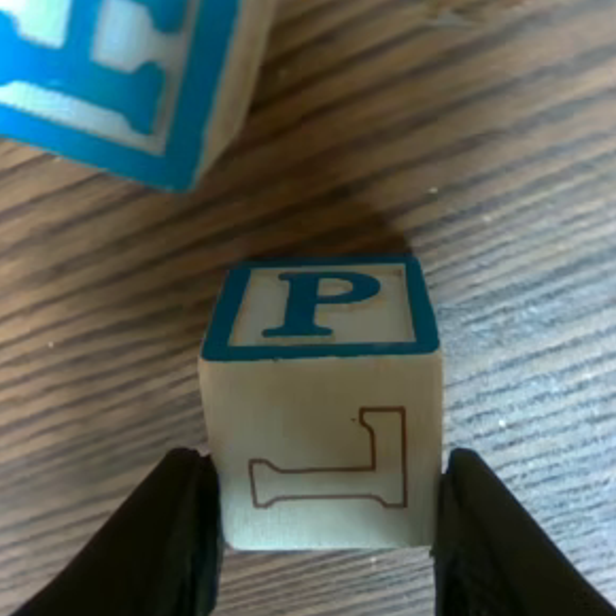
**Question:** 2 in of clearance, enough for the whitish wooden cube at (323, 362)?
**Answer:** Yes.

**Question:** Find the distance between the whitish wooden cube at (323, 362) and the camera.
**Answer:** 8.1 cm.

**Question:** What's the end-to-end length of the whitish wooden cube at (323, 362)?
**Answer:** 4.0 cm.

